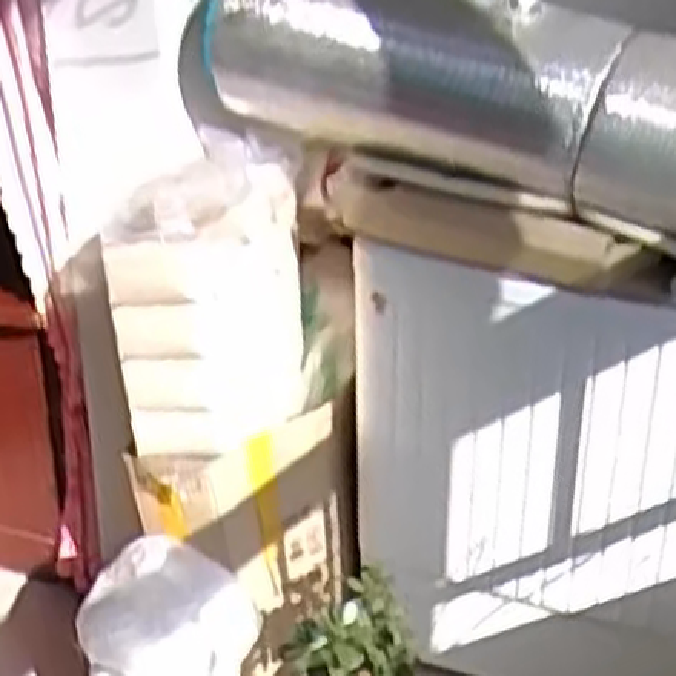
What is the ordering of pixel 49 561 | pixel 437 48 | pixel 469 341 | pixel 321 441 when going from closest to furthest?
pixel 437 48 < pixel 469 341 < pixel 321 441 < pixel 49 561

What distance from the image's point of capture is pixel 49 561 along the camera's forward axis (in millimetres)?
2349

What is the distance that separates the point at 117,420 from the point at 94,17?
2.065ft

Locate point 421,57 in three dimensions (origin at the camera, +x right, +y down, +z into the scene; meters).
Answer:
(0.112, -0.367, 1.708)

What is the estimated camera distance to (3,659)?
2.15m

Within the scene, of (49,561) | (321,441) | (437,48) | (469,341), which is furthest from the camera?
(49,561)

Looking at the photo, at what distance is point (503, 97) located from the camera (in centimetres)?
167.7

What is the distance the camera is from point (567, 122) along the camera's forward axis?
5.435 feet

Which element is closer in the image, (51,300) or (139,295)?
(139,295)

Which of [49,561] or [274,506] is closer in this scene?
[274,506]

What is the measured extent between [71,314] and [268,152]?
431 mm

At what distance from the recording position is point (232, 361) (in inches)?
73.83

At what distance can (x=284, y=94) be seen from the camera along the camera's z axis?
1.77 metres

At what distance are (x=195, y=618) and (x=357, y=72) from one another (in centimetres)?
79.8

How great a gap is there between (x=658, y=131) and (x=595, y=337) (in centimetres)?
31.3

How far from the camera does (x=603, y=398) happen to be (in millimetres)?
1823

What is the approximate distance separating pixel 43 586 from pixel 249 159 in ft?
3.08

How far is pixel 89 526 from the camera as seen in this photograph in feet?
7.47

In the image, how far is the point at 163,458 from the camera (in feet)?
6.10

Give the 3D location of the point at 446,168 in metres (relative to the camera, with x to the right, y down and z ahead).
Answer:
(0.148, -0.227, 1.727)

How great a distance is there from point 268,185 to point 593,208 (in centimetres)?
53.9

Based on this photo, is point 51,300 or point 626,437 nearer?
point 626,437

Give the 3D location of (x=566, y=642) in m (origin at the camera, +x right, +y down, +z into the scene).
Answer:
(0.367, 0.488, 1.939)
